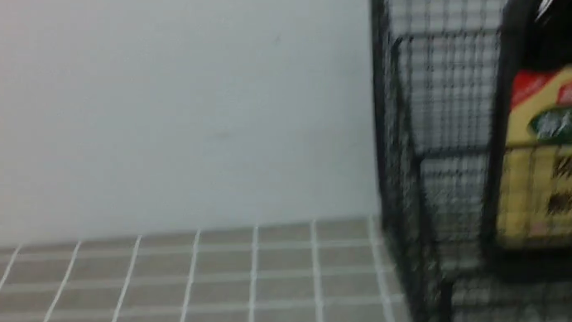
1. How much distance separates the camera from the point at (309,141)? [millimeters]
596
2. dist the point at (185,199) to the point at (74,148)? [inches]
3.7
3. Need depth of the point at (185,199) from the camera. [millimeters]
612
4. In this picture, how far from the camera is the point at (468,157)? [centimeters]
60.6
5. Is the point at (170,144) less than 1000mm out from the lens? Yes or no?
yes
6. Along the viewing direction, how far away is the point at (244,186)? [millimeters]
610
